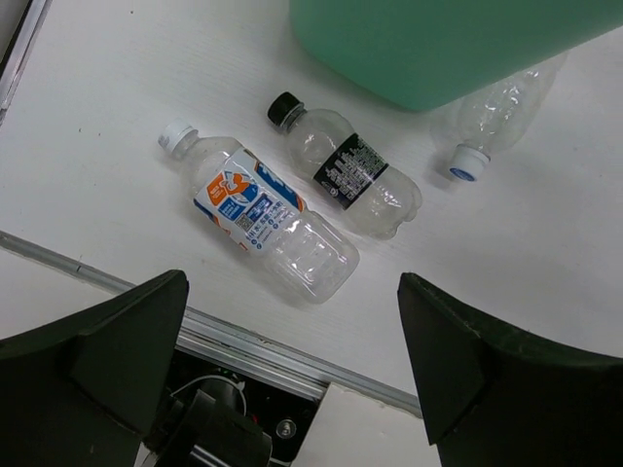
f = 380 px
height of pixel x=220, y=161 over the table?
60 mm.
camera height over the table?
369 mm.
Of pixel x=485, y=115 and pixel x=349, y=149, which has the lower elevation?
Pixel x=485, y=115.
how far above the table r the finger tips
221 mm.
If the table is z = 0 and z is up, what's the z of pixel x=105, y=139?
0 mm.
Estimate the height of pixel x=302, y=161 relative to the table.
38 mm.
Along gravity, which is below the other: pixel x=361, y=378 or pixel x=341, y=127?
Pixel x=361, y=378.
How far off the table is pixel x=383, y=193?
60 mm.
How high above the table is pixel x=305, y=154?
42 mm.
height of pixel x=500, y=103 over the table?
35 mm.
